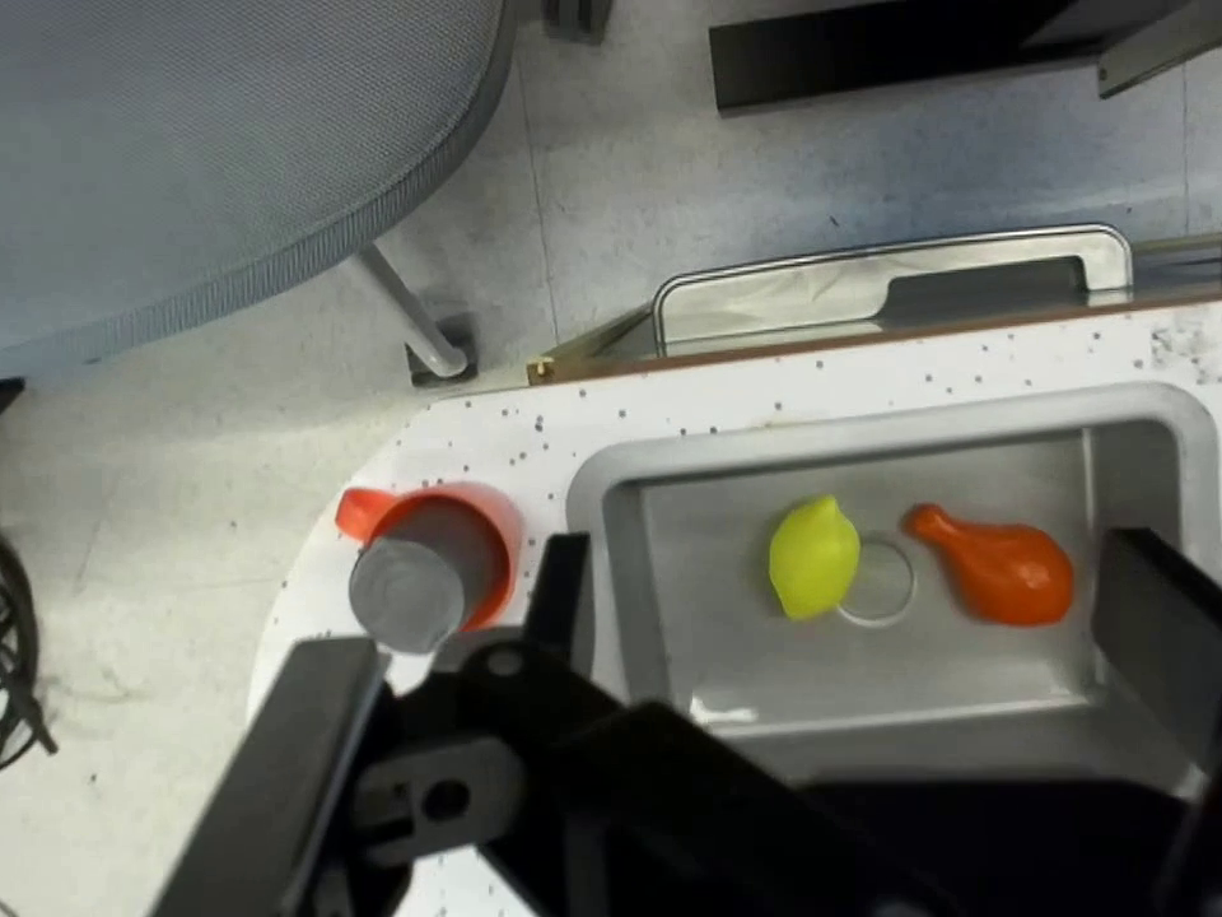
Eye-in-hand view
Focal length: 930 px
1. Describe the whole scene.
A gripper is held over a white speckled countertop with a grey sink, which has a toy lemon and an orange toy drumstick in it. A red cup with a grey inside stands on the counter beside the sink. Beyond the counter are a pale floor and part of a grey chair.
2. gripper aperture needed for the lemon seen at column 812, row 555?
Around 4.2 cm across.
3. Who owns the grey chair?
The photo can't tell me that.
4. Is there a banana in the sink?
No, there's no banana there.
